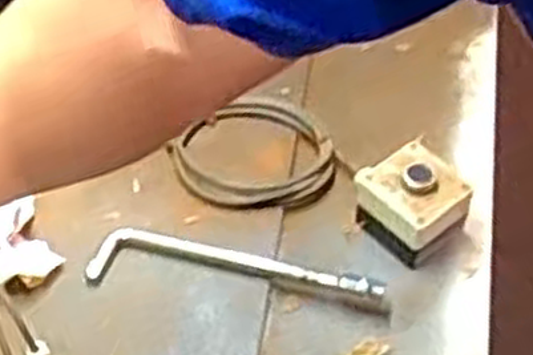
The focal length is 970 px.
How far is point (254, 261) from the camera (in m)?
0.850
